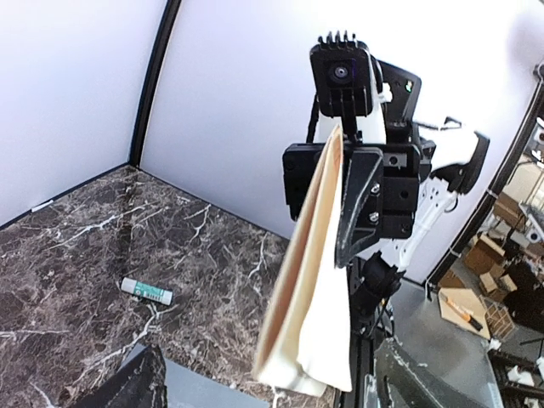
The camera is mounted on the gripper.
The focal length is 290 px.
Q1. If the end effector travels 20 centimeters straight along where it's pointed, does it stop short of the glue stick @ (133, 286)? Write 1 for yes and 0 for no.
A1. 1

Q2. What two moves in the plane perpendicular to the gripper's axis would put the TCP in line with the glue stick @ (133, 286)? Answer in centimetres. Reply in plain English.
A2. To line the gripper up with the glue stick @ (133, 286) in its own frame, it should move 22.7 centimeters to the left and 22.0 centimeters down.

